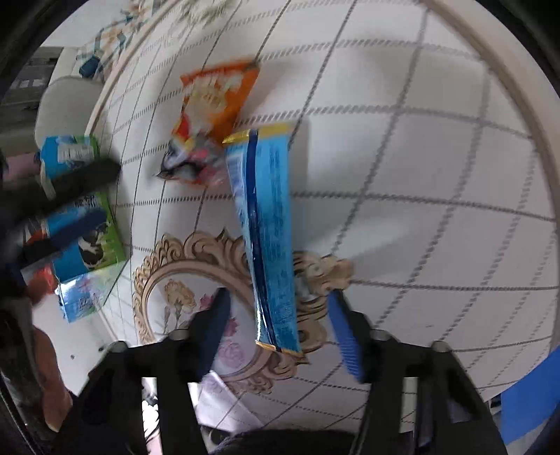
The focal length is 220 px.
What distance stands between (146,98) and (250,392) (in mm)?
385

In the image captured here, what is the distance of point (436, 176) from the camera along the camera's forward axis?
0.342 feet

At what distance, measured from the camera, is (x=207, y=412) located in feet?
0.94

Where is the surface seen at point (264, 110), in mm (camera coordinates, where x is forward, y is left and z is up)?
(139, 10, 94)

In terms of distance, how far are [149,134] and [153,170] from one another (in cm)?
4.5

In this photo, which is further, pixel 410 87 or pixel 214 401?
pixel 214 401

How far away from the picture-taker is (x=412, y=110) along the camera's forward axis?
10.0 cm

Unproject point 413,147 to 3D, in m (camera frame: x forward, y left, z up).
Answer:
(0.106, -0.085, 0.056)

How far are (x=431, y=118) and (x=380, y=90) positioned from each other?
38 millimetres

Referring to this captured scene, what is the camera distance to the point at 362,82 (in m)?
0.11

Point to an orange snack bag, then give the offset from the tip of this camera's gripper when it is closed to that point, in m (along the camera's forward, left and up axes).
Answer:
(214, 115), offset (0.007, 0.048, 0.127)

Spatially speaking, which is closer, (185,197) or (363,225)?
(363,225)

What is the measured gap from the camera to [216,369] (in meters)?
0.23

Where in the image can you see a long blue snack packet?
(268, 238)

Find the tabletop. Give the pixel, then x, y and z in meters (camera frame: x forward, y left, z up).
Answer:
[420,174], at (0.109, -0.089, 0.039)

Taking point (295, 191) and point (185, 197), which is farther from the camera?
point (185, 197)

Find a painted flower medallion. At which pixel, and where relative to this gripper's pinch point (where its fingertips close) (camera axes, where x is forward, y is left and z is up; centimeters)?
[167,280], offset (9.4, 12.9, -1.3)

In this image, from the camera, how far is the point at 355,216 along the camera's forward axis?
0.13 meters

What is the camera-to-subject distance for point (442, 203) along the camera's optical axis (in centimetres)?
10.6

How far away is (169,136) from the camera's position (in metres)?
0.18

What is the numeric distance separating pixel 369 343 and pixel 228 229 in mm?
135
